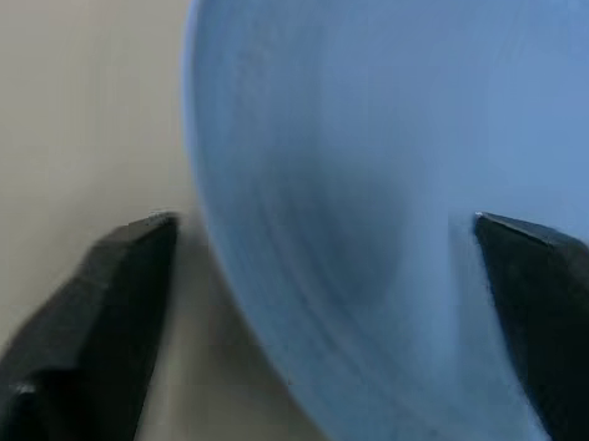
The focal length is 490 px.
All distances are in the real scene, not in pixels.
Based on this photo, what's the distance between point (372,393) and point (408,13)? 0.105m
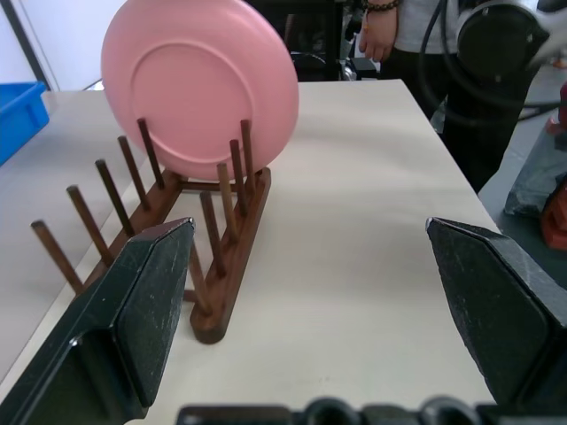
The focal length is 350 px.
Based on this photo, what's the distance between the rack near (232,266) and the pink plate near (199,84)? 0.162m
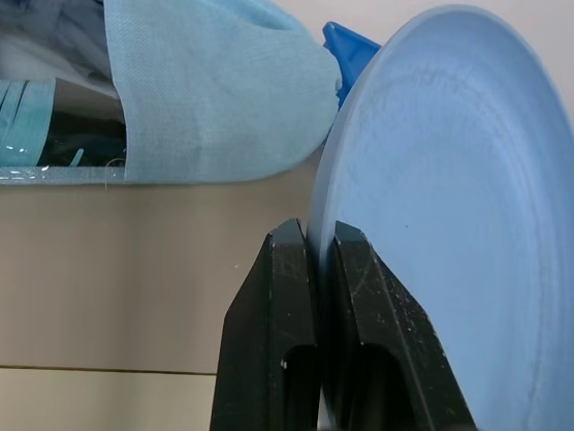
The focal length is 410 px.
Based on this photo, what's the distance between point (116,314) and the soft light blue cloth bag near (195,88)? 0.180m
